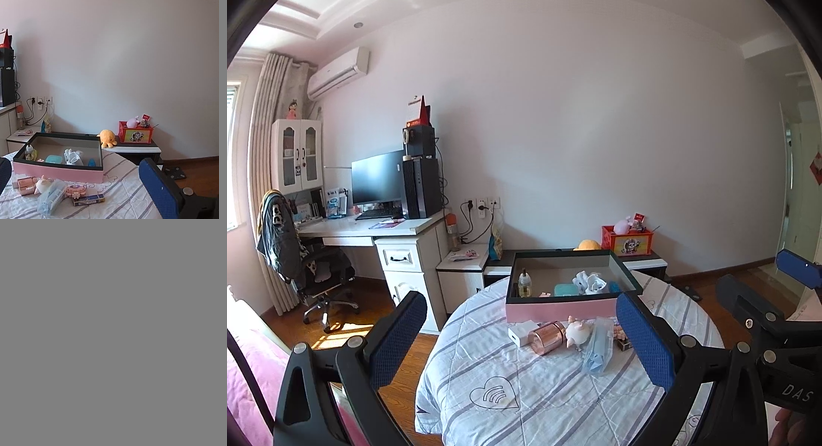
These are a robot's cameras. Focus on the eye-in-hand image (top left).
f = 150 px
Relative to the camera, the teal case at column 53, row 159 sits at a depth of 0.45 metres.
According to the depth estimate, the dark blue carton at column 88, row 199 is 0.33 metres from the camera.
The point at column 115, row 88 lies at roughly 1.60 metres from the camera.
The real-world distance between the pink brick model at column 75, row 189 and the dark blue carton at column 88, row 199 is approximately 0.05 metres.
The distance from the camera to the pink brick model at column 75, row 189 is 0.35 metres.
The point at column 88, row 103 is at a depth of 1.60 metres.
